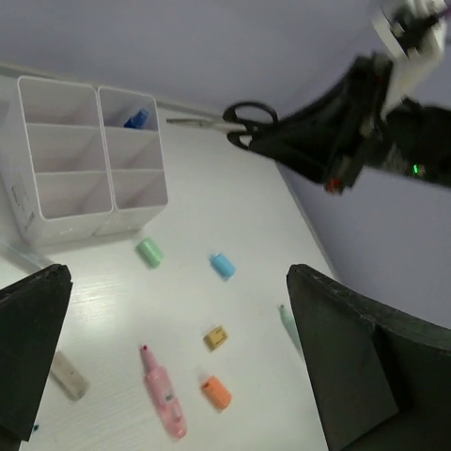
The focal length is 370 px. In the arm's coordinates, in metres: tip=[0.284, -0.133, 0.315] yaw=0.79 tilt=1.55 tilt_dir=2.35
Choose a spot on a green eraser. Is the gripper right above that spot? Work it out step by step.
Green eraser: at (147, 248)
Spot straight below the gripper: (13, 409)
Gap right in the image ~ 0.120 m
Gap up in the image ~ 0.229 m
Image right, in the arm's axes = (cos(yaw), sin(yaw)) = (cos(0.79), sin(0.79)) = (0.704, 0.710)
Image up, in the arm's axes = (-sin(yaw), cos(yaw)) = (-0.710, 0.704)
Move = gap right * image right + gap up * image up = 0.120 * (0.704, 0.710) + 0.229 * (-0.710, 0.704) = (-0.078, 0.246) m
Target = tip + move = (0.284, -0.133) + (-0.078, 0.246) = (0.206, 0.113) m
Length of the move = sqrt((-0.078)**2 + 0.246**2) = 0.258 m
Lined up (within 0.02 m)? 0.258 >= 0.02, so no
